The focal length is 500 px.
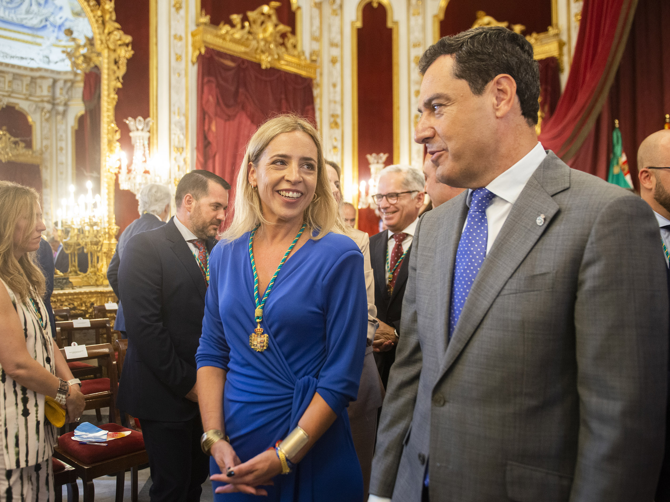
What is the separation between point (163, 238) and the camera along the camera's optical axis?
2.26 metres

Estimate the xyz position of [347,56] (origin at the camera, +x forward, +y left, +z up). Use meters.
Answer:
(8.76, -0.22, 3.38)

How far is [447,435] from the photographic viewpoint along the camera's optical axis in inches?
40.6

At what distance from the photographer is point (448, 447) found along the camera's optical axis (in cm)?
103

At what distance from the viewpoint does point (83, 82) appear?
6356 mm

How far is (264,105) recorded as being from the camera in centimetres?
785

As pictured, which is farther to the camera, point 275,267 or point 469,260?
point 275,267

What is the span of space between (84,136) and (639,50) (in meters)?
6.89

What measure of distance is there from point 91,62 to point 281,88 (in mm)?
2777

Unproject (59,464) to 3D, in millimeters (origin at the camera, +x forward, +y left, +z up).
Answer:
(2338, 1279, -991)

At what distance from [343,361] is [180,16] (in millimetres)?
6974

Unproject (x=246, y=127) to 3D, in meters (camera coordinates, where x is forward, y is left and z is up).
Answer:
(7.63, 1.35, 1.88)

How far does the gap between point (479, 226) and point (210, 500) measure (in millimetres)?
2646

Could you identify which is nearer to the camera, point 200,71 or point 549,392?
point 549,392

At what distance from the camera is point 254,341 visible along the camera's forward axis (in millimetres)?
1452

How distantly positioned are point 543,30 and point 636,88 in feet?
7.07

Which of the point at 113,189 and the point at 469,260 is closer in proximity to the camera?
the point at 469,260

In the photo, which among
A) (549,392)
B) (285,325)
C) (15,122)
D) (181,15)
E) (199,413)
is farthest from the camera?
(181,15)

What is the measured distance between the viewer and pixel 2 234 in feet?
6.43

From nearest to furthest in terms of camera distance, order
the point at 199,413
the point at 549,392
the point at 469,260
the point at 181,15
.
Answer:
the point at 549,392, the point at 469,260, the point at 199,413, the point at 181,15

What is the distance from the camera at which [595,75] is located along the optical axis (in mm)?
6026

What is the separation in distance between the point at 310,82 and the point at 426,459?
8093 millimetres

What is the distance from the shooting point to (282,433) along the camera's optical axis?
1.40 m
